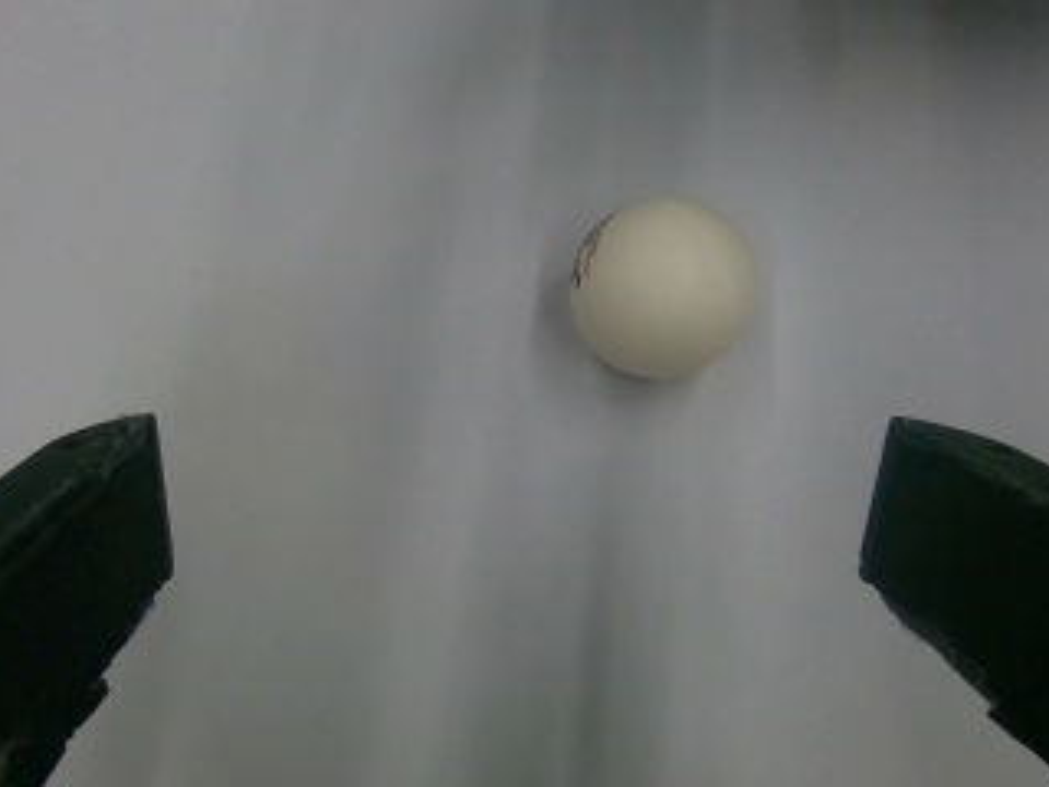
From the image, the width of the white ball at (x=663, y=300) is estimated at 3.8 centimeters.
The white ball at (x=663, y=300) sits 14.4 centimeters from the camera.
